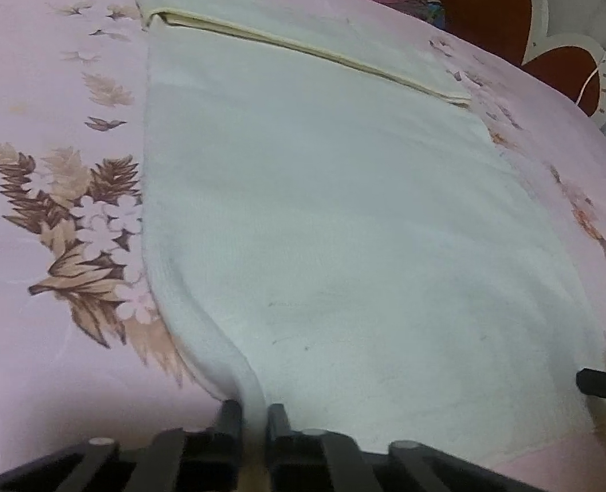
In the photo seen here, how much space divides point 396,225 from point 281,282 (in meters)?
0.101

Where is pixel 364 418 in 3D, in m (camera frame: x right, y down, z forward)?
(0.026, 0.070, 0.164)

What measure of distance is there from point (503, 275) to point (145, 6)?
1.336 feet

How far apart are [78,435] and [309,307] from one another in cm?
11.5

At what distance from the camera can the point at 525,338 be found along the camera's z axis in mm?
253

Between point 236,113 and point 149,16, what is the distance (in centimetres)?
16.8

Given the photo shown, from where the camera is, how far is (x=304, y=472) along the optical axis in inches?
3.69

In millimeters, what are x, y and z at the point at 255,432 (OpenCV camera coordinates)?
(-16, 64, 138)

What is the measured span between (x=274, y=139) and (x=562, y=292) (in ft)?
0.878

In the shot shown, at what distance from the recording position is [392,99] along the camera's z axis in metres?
0.407

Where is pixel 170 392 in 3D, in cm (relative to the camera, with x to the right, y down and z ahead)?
(-4.9, 5.4, 14.6)

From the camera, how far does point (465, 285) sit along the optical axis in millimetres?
257

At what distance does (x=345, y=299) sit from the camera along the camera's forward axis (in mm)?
206

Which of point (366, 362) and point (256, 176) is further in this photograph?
point (256, 176)

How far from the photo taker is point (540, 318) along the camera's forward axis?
0.276m

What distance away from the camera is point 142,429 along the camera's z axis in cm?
13.2

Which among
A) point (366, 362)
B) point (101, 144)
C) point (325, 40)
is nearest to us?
point (366, 362)

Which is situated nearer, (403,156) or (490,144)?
(403,156)

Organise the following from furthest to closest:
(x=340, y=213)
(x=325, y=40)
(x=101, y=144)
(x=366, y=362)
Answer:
(x=325, y=40), (x=340, y=213), (x=101, y=144), (x=366, y=362)

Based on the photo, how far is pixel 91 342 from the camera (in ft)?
0.478

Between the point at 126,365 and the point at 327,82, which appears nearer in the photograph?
the point at 126,365

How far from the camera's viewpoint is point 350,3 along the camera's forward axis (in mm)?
634

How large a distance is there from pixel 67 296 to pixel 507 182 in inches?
15.96
